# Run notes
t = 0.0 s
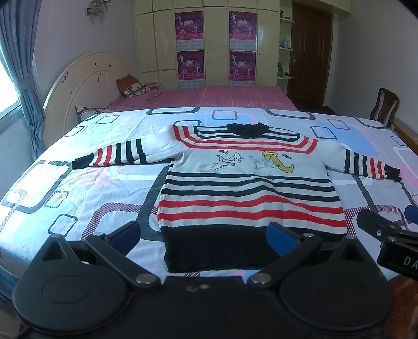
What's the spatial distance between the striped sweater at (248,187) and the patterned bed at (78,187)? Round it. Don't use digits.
forty-four centimetres

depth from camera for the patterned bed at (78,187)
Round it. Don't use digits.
forty-five centimetres

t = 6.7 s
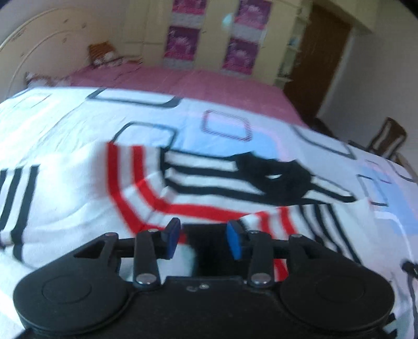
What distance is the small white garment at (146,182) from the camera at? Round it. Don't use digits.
twenty-four centimetres

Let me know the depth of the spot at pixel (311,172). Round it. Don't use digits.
thirty-three centimetres

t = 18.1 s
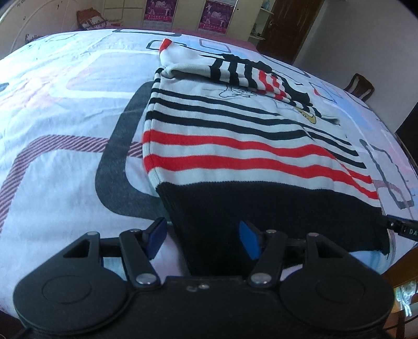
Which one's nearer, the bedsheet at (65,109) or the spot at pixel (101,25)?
the bedsheet at (65,109)

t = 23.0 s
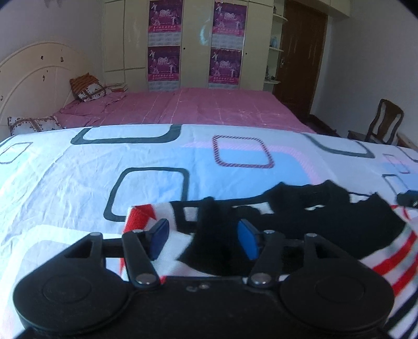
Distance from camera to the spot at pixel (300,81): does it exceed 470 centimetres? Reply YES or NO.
NO

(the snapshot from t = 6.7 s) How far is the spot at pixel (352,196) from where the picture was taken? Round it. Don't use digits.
thirty-two centimetres

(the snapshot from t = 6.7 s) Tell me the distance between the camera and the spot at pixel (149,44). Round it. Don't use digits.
one hundred ninety-four centimetres

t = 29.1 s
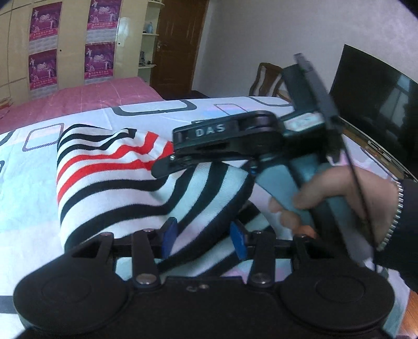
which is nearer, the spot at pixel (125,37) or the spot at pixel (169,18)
the spot at pixel (125,37)

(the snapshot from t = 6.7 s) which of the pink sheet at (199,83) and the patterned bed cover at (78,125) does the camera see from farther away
the pink sheet

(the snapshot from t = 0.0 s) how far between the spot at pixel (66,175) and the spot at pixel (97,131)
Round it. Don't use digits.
thirty-one centimetres

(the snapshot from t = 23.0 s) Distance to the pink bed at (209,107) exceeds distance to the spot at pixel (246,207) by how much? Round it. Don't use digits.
one hundred three centimetres

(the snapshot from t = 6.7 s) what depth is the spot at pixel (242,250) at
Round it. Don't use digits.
nine centimetres

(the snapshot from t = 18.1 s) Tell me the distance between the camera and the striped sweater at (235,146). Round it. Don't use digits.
twenty-three centimetres

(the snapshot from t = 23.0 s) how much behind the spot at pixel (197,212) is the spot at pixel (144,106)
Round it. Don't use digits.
one hundred fifteen centimetres

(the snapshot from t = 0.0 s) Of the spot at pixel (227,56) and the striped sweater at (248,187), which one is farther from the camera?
the spot at pixel (227,56)

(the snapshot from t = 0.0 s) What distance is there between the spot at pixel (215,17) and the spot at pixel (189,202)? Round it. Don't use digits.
two hundred seventy-six centimetres

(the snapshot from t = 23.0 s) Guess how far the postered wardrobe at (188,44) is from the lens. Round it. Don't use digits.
one hundred eighty-nine centimetres

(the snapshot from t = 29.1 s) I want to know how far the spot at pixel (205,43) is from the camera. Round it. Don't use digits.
two hundred eighty-seven centimetres

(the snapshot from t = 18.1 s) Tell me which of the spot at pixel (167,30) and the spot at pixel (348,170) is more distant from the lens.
the spot at pixel (167,30)

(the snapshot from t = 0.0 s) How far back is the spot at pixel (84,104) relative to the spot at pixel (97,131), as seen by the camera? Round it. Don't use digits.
sixty-three centimetres

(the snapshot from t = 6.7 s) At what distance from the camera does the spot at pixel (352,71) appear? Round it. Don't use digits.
two hundred seven centimetres

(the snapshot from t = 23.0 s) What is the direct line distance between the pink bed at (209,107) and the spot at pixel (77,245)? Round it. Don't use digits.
one hundred twenty-nine centimetres

